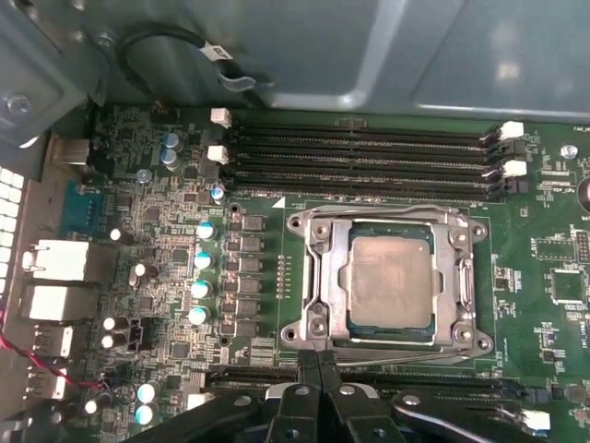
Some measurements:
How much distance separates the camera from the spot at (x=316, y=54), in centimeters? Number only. 16.3
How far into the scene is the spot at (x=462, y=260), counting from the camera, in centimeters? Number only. 18.0
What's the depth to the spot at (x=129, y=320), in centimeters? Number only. 16.9
